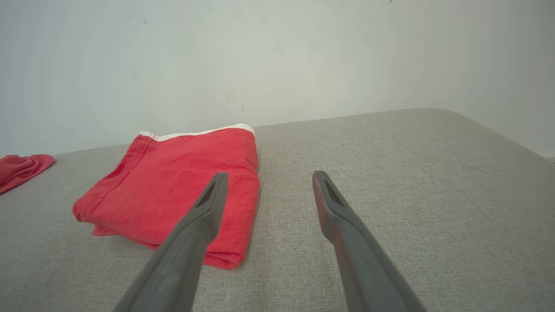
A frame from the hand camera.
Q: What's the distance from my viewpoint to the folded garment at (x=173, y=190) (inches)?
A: 8.3 in.
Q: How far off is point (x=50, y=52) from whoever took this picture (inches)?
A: 20.5 in.
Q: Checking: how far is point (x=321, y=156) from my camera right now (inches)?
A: 11.7 in.
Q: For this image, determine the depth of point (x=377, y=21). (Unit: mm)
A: 476 mm.
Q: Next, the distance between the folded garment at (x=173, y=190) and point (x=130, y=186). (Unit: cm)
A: 4.5 cm.
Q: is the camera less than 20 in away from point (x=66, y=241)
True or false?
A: True.
